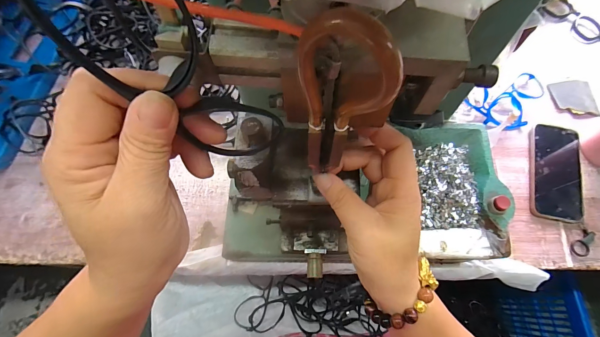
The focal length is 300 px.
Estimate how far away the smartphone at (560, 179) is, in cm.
47.9
